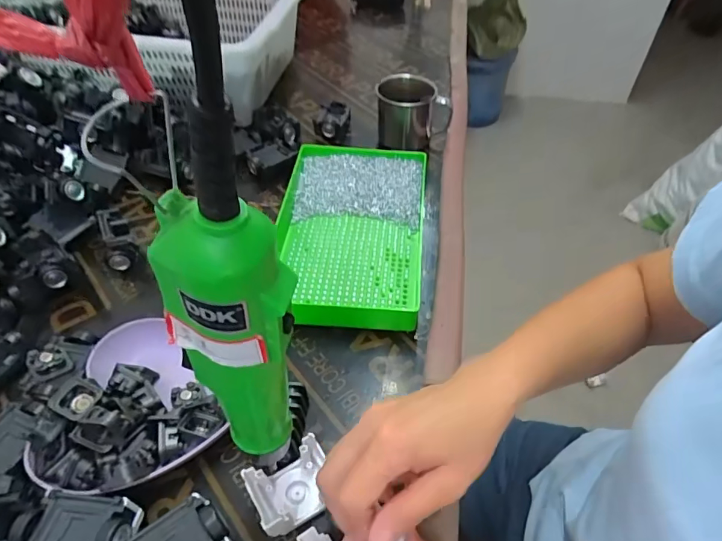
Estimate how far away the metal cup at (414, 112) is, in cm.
60.8
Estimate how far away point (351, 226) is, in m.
0.459
